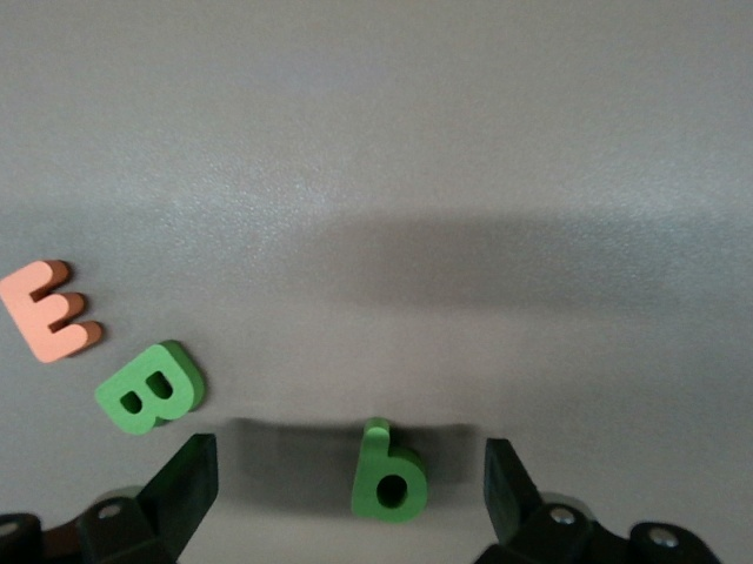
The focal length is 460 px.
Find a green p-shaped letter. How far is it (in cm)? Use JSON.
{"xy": [388, 475], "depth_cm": 16.0}
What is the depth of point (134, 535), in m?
0.097
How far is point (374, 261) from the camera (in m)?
0.152
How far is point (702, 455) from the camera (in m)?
0.155
